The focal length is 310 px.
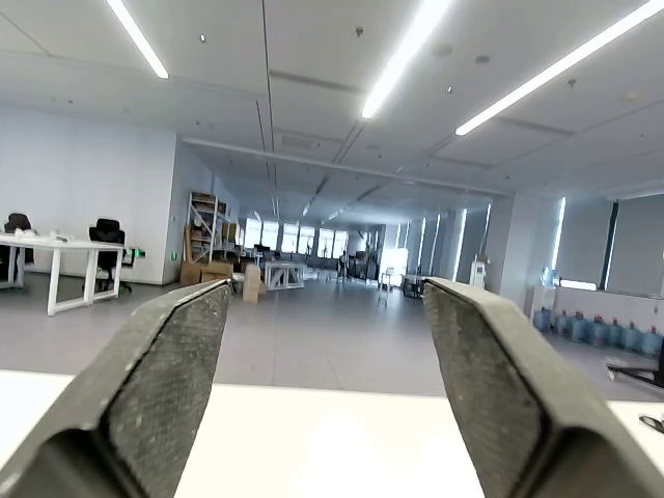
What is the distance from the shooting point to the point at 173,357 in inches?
2.69

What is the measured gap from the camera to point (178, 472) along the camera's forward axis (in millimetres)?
69

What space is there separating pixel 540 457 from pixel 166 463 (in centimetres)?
7.0

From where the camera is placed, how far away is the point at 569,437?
0.049 m

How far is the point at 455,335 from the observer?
0.078 meters

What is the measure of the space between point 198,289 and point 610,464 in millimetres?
87

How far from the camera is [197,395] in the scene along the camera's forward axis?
0.078 m

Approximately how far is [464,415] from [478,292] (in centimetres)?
2.9

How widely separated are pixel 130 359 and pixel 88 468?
0.017 meters

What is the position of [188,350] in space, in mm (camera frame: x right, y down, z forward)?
(-33, 19, 74)

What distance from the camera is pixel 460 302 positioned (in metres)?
0.076

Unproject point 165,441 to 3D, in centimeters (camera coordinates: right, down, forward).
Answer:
(-3.3, 3.5, 6.4)

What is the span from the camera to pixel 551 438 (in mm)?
49

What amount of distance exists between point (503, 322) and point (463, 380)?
0.018 m

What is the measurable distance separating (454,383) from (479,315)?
2.1 centimetres

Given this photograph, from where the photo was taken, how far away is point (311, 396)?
0.484 metres

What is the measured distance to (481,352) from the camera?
0.067 meters

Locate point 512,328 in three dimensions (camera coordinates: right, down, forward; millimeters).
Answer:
(37, 12, 64)
